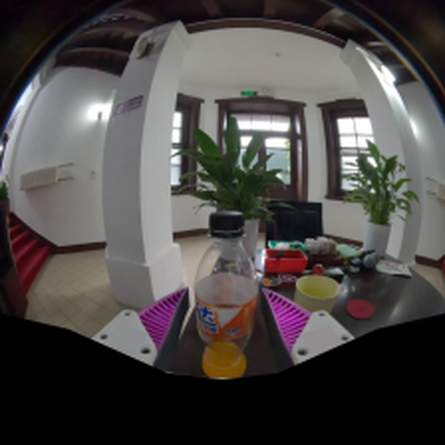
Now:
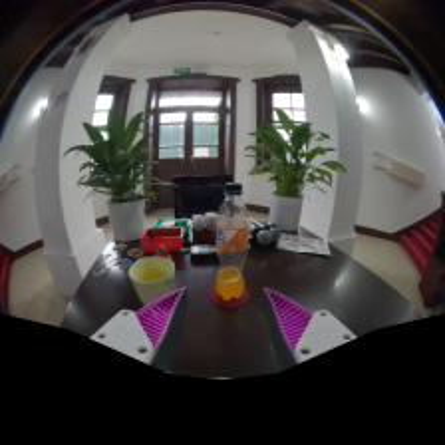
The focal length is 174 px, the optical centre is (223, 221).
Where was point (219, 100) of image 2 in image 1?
[288, 125]
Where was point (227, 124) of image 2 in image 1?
[299, 150]
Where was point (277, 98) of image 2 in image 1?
[341, 123]
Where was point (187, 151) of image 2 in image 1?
hidden
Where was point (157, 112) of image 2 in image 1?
hidden
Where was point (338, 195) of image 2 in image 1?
[406, 223]
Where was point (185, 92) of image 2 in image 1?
[255, 116]
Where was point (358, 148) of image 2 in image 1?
[418, 174]
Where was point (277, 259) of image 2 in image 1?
[379, 280]
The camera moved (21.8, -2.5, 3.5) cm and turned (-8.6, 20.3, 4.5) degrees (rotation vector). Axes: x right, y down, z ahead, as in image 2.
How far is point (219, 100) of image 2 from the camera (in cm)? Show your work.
Match in image 1: (288, 125)
Lens distortion: too large to triangulate
Depth ≈ 340.1 cm
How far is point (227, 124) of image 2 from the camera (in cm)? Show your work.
Match in image 1: (299, 150)
Lens distortion: too large to triangulate
Depth ≈ 343.1 cm
